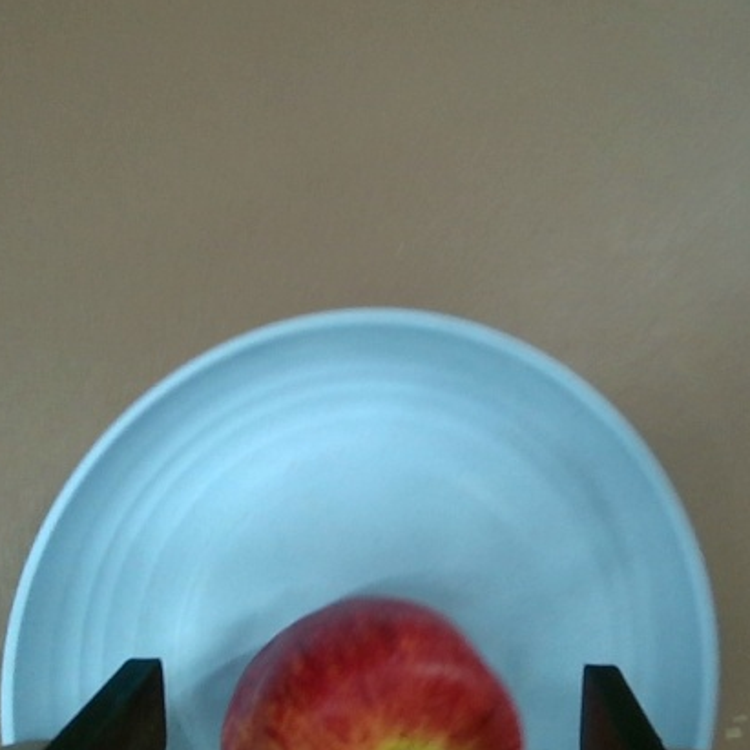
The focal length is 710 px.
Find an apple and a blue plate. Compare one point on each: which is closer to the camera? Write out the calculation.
Apple: at (371, 745), depth ≈ 15.0 cm
Blue plate: at (404, 453), depth ≈ 22.3 cm
Comparison: 15.0 < 22.3
Closer to the camera: apple
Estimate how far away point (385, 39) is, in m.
0.256
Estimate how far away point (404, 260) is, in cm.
24.3
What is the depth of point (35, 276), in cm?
21.6
